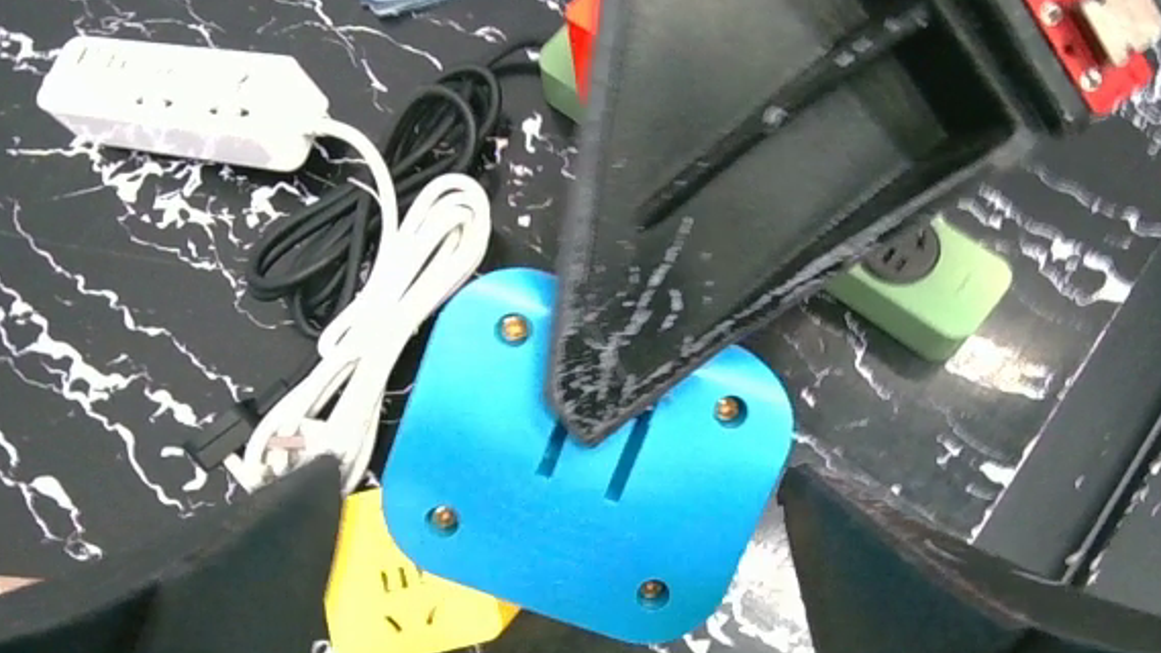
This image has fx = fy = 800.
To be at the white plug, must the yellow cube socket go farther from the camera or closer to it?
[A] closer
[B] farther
[B]
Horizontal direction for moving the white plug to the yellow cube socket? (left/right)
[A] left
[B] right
[B]
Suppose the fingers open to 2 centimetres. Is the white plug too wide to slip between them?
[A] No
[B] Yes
[B]
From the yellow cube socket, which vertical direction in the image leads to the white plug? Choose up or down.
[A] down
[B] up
[B]
